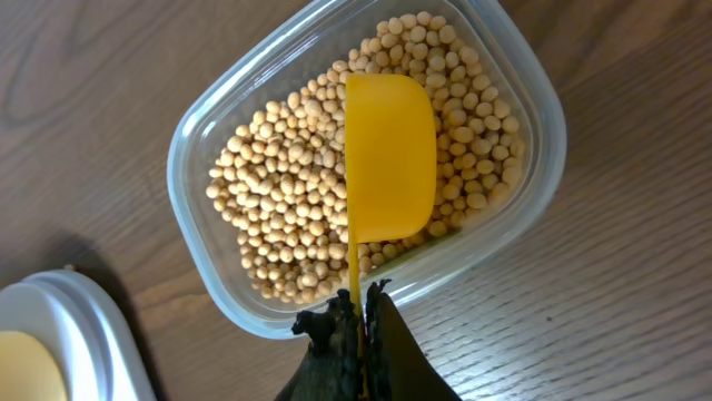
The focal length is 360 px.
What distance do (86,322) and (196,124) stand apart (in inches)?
7.61

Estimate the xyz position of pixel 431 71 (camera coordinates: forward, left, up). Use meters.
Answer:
(0.150, -0.033, 0.053)

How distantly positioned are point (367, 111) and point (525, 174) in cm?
5.9

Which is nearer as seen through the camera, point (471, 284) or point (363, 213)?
point (363, 213)

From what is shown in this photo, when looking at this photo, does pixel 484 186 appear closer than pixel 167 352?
Yes

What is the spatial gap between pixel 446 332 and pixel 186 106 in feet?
0.769

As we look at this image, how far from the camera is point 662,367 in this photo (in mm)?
168

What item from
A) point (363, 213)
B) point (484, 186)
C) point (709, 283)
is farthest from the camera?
point (709, 283)

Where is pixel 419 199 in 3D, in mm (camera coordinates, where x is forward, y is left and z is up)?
(119, -22, 0)

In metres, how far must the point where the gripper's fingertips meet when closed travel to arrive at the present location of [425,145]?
0.062

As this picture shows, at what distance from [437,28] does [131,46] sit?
10.01 inches

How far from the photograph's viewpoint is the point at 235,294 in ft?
0.534

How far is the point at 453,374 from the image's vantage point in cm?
20.0

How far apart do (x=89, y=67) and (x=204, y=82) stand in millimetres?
123

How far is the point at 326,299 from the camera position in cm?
15.9

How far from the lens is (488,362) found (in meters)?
0.193

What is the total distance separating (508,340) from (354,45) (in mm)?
168

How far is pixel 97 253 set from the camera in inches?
11.66

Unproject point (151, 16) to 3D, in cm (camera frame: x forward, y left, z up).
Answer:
(27.5, 15.4, 14.0)

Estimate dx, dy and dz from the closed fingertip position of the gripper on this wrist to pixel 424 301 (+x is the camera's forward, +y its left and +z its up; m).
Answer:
(0.111, -0.041, -0.024)

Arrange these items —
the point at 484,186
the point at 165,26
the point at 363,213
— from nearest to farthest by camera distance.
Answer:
the point at 363,213 < the point at 484,186 < the point at 165,26

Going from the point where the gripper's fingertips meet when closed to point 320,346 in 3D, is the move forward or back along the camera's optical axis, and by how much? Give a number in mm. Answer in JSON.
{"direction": "back", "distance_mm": 20}

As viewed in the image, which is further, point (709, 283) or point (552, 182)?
point (709, 283)

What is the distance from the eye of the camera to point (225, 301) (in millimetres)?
160

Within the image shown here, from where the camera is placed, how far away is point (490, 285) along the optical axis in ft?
0.635

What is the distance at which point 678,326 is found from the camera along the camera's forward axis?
0.166m

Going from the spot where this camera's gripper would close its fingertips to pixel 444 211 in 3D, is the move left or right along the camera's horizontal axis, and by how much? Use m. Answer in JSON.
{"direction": "right", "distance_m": 0.038}
